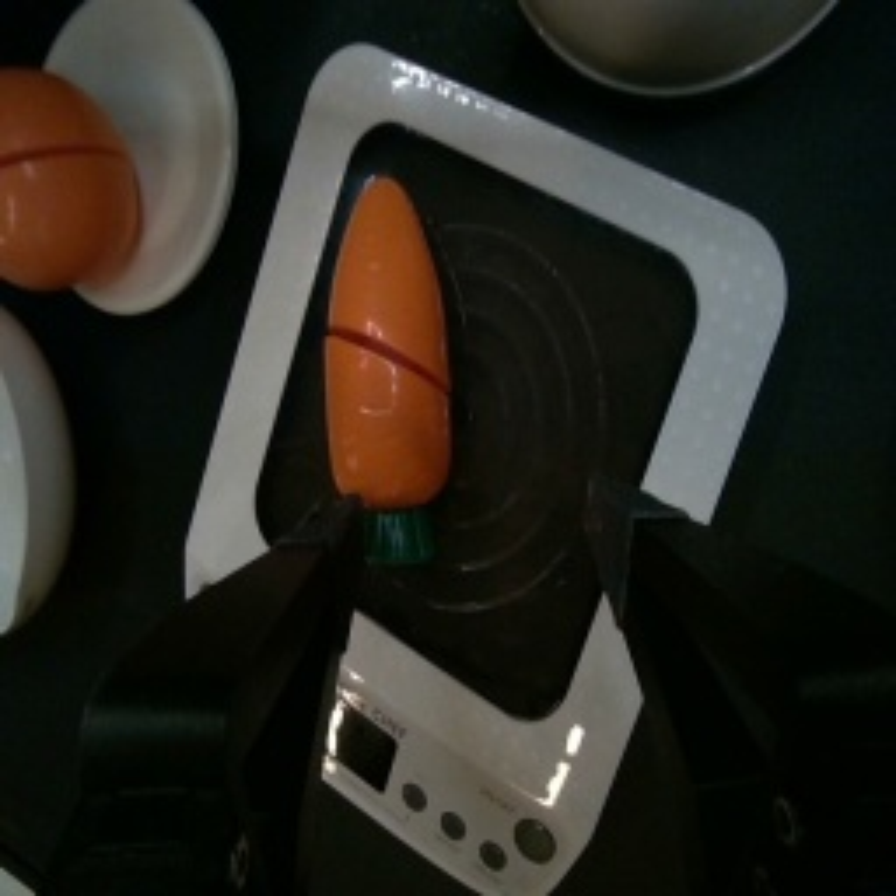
object width the orange carrot ... 1.4 inches
the white kitchen scale depth value ... 6.3 inches
depth at the orange carrot ... 6.5 inches
